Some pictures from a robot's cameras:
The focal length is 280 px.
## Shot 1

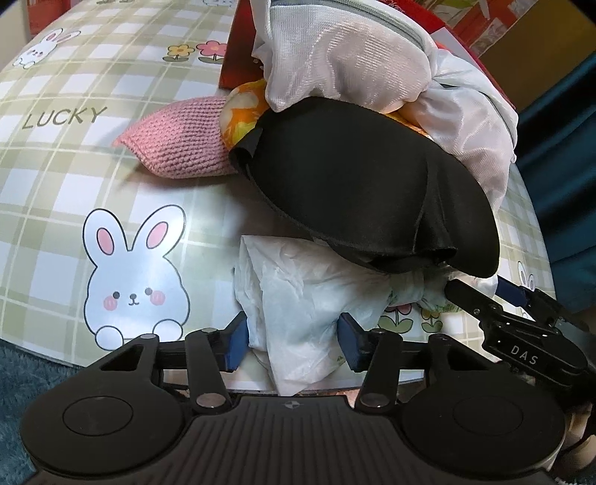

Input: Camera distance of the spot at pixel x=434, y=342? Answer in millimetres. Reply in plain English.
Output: That's 86 millimeters.
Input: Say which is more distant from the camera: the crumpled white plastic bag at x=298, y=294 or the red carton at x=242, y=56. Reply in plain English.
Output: I'd go with the red carton.
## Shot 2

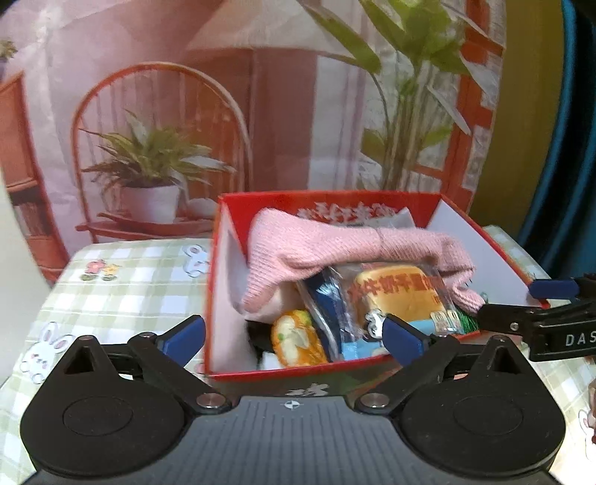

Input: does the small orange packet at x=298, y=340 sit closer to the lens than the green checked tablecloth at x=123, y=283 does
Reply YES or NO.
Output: YES
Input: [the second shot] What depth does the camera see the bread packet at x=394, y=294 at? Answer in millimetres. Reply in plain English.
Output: Maybe 207 millimeters.
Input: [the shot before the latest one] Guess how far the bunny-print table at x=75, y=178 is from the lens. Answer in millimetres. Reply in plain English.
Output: Maybe 136 millimeters.
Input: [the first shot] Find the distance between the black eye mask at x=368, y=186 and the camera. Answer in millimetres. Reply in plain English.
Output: The black eye mask at x=368, y=186 sits about 128 millimeters away.
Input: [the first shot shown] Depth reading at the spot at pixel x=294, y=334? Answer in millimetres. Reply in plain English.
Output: Around 131 millimeters.
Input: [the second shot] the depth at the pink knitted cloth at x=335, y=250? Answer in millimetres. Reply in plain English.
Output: Somewhere near 230 millimeters.
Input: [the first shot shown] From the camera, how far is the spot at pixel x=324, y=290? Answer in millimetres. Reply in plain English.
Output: Looks like 140 millimeters.
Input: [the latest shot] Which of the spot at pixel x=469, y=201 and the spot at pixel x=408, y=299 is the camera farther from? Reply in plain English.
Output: The spot at pixel x=469, y=201 lies farther out.
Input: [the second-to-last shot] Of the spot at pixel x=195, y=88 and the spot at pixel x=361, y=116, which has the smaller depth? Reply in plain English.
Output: It looks like the spot at pixel x=361, y=116 is nearer.
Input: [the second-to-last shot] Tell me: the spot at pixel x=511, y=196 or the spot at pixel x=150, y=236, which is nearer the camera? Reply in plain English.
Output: That would be the spot at pixel x=150, y=236.
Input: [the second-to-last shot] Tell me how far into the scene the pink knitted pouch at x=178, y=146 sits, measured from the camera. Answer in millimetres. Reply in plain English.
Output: It's about 140 millimeters away.
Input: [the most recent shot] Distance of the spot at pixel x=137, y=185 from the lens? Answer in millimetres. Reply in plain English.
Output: Depth: 513 millimeters.
